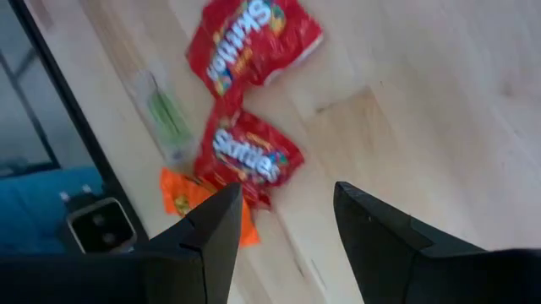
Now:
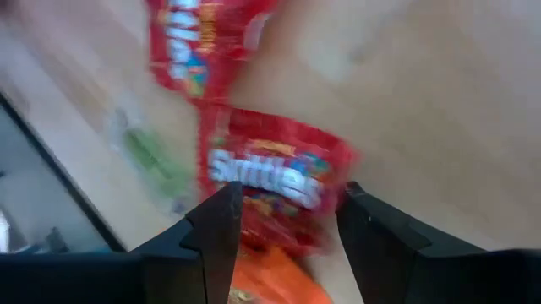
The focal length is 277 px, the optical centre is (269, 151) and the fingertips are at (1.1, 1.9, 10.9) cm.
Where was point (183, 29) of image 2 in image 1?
[226, 53]
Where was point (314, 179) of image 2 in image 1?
[277, 167]
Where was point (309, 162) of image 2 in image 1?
[278, 157]
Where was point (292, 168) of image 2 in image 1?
[267, 157]
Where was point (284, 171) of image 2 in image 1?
[262, 157]
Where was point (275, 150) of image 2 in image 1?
[261, 144]
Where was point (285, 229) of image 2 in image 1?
[252, 190]
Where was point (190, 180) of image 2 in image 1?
[194, 140]
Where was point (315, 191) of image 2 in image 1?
[276, 174]
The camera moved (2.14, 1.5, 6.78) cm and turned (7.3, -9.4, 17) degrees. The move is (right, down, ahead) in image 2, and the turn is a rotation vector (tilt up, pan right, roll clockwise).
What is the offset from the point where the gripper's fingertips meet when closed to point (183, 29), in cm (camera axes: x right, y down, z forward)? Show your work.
Same point in image 1: (226, 53)
Lens distortion: small
With the camera's turn undone = (226, 53) rotated by (-7.3, 9.4, -17) degrees = (252, 101)
Parallax in y = 101 − 29 = 72 px
Pixels from centre = 101 − 151 = -50 px
Depth = (focal length × move down − pixels from centre × move ahead) ÷ parallax = (277 × 1.5 − (-50) × 6.78) ÷ 72 = (415.5 − (-339)) ÷ 72 = 754.5 ÷ 72 = 10.5 cm
Right of the camera = (x − centre x) × depth ÷ focal length = (183 − 269) × 10.5 ÷ 277 = -3.3 cm
Down from the camera = (y − centre y) × depth ÷ focal length = (29 − 151) × 10.5 ÷ 277 = -4.6 cm
From the fingertips = (right, down, depth) − fingertips = (-3.3, -4.6, 10.5) − (1.1, 1.9, 10.9) = (-4.4, -6.5, -0.4) cm
Would closing now pinch that exact spot? no
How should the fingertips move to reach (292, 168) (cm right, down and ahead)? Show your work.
Same point in image 1: (267, 157)
Lens distortion: small, but the point shifts too little to triangulate reliably
Estimated depth ≈ 9.9 cm
Right of the camera = (x − centre x) × depth ÷ focal length = (292 − 269) × 9.9 ÷ 277 = 0.8 cm
Down from the camera = (y − centre y) × depth ÷ focal length = (168 − 151) × 9.9 ÷ 277 = 0.6 cm
From the fingertips = (right, down, depth) − fingertips = (0.8, 0.6, 9.9) − (1.1, 1.9, 10.9) = (-0.3, -1.3, -1.0) cm
Would closing now pinch that exact spot? maybe
